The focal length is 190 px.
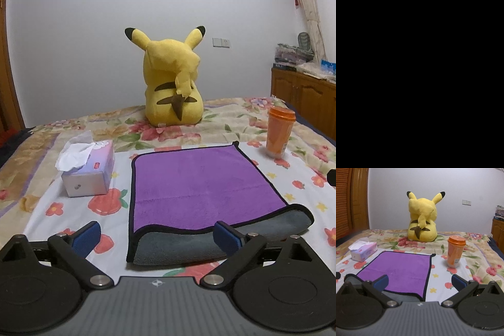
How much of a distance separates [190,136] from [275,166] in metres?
0.308

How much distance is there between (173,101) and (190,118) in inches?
3.85

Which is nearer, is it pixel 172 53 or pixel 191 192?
pixel 191 192

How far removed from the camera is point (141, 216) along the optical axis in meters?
0.317

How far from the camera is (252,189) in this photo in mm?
369

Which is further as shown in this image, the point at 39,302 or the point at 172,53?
the point at 172,53

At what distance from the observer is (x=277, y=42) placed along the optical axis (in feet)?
4.859

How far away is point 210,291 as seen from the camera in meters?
0.052

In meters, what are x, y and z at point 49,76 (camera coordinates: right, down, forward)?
(-1.056, -0.851, 1.365)

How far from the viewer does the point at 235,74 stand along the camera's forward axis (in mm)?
1668

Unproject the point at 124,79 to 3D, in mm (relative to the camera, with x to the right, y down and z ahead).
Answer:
(-373, -780, 1542)

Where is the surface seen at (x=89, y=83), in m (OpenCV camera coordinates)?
(-0.685, -0.762, 1.495)

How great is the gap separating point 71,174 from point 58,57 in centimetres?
158.0

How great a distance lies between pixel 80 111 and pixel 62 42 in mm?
714

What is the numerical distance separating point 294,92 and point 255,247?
6.330 feet

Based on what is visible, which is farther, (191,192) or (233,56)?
(233,56)

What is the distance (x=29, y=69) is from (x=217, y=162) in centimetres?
185.0

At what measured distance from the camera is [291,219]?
0.265 meters

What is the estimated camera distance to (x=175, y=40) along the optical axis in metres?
0.662

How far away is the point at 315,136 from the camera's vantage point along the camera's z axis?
67.2 cm

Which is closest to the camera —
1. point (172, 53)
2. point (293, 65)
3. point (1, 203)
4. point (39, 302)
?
point (39, 302)

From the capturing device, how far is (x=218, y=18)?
1.345 metres

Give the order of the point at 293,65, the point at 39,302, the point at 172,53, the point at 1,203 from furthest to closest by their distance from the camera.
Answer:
the point at 293,65 > the point at 172,53 > the point at 1,203 > the point at 39,302
